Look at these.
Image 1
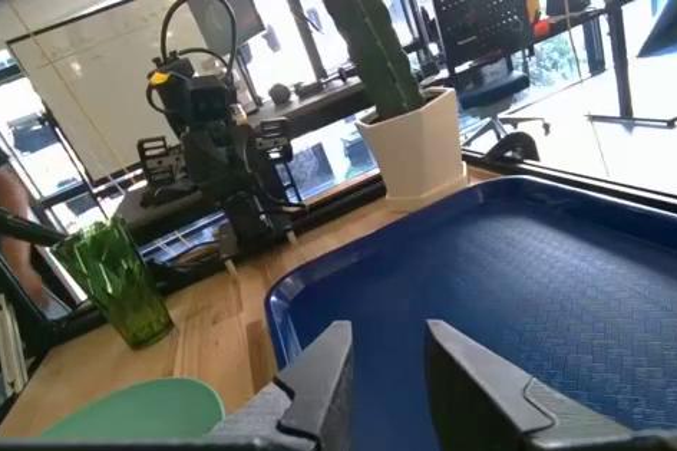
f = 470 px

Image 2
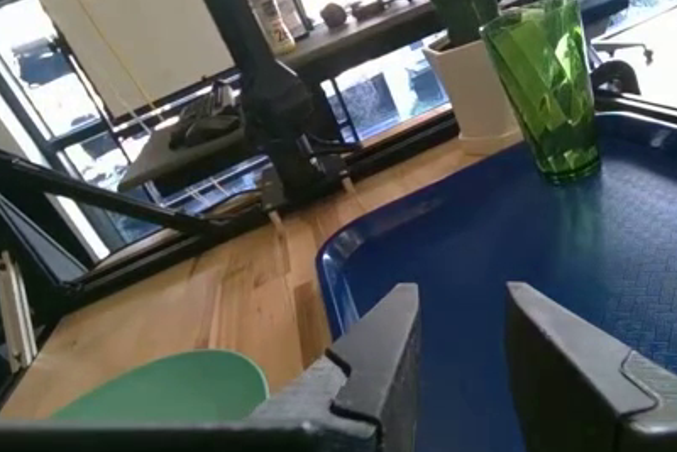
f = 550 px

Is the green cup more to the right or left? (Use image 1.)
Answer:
left
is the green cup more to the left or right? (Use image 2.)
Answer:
right
